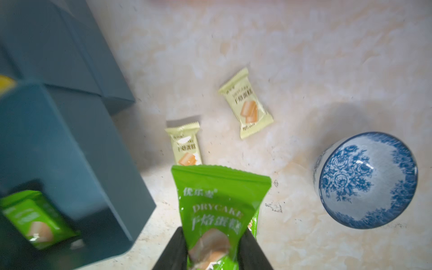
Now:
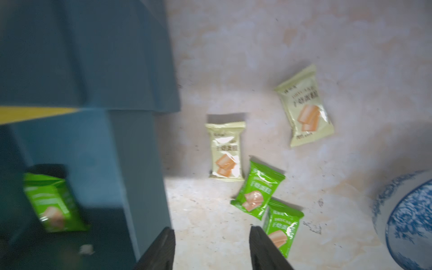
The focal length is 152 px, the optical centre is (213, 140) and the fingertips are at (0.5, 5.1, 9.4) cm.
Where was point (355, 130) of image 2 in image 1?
[289, 117]
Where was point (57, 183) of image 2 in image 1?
[33, 197]
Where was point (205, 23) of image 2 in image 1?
[154, 44]
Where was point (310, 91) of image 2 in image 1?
[246, 89]
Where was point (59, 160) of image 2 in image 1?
[31, 176]
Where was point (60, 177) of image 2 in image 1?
[35, 190]
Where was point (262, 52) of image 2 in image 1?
[205, 64]
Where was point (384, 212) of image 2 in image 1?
[316, 179]
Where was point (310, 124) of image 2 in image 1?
[251, 116]
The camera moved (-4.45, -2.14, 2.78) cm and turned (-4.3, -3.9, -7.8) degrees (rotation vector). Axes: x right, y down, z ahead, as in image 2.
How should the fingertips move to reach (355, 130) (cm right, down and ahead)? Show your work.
Match in image 1: (289, 117)
Lens distortion: small
Without the rotation = (289, 117) rotated by (4.3, 3.9, 7.8) degrees = (307, 116)
Parallax in x = 307 - 355 = -48 px
Pixels from centre = 307 - 213 = 94 px
Depth = (focal length * move right - pixels from centre * move ahead) / parallax = (152 * (-4.45) - 94 * 2.78) / (-48) = (-676.4 - 261.32) / (-48) = -937.72 / (-48) = 19.5 cm
Right of the camera: about 18.4 cm
Down from the camera: about -1.2 cm
Offset = (right, down, depth) - fingertips = (18.4, -1.2, 19.5) - (0.5, 5.1, 9.4) = (17.9, -6.3, 10.1) cm
Between the fingers? no
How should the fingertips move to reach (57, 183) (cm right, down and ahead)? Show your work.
Match in image 1: (33, 197)
Lens distortion: small, but non-square pixels can throw off triangulation
Depth by eye: about 19.4 cm
Right of the camera: about -20.1 cm
Down from the camera: about 5.2 cm
Offset = (right, down, depth) - fingertips = (-20.1, 5.2, 19.4) - (0.5, 5.1, 9.4) = (-20.6, 0.1, 10.0) cm
Between the fingers? no
